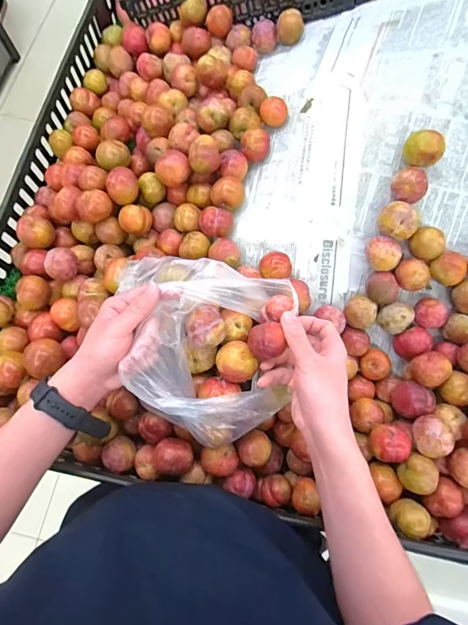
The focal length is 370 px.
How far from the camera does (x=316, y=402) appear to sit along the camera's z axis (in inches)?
14.05

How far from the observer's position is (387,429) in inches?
17.75

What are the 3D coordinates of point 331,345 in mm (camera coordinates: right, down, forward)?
(103, 35, 397)

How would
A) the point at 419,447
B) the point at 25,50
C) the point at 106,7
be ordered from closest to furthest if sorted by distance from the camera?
1. the point at 419,447
2. the point at 106,7
3. the point at 25,50

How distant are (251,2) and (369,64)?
0.807 feet

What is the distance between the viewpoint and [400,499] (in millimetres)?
451

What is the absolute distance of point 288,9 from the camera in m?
0.590

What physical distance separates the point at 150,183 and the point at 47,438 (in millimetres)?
351

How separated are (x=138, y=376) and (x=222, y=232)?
226mm

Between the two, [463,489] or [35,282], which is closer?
[463,489]

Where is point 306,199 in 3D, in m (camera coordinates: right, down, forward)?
(0.099, -0.153, 0.509)

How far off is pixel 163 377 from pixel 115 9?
0.752 meters

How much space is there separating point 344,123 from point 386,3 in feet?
0.720

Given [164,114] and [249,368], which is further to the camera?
[164,114]

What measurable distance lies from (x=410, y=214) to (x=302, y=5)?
1.325ft

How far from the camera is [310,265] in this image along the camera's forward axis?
521 millimetres

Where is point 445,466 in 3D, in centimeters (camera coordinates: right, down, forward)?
(25.9, 18.9, 46.0)

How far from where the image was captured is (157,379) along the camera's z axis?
39.1 centimetres

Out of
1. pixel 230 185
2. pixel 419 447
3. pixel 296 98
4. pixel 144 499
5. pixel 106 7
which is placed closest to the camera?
pixel 144 499

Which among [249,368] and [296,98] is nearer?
[249,368]

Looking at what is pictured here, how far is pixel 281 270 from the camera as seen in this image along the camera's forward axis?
48.5 centimetres

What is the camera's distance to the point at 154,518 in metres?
0.349

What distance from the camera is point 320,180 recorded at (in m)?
0.504
